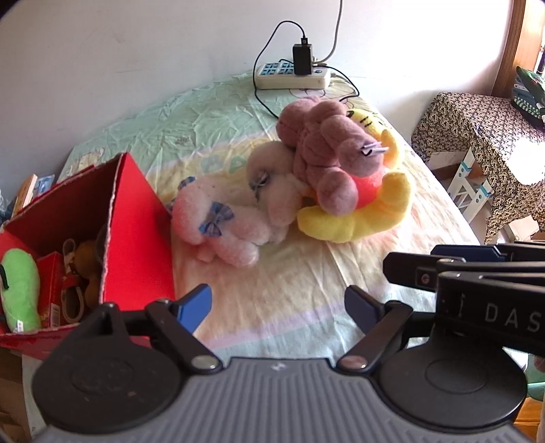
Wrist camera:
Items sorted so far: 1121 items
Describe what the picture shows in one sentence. A black gripper is held over a cloth-covered table where soft toys are piled near a power strip, with an open red box holding more toys on the left.
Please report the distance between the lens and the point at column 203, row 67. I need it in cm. 53.4 cm
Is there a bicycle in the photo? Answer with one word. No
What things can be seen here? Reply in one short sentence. There are plush toys, a red box, a white power strip with cables, patterned cloth and black gripper parts.
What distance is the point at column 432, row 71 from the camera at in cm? 66.6 cm
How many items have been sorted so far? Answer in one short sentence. So far, 1121 items have been sorted.
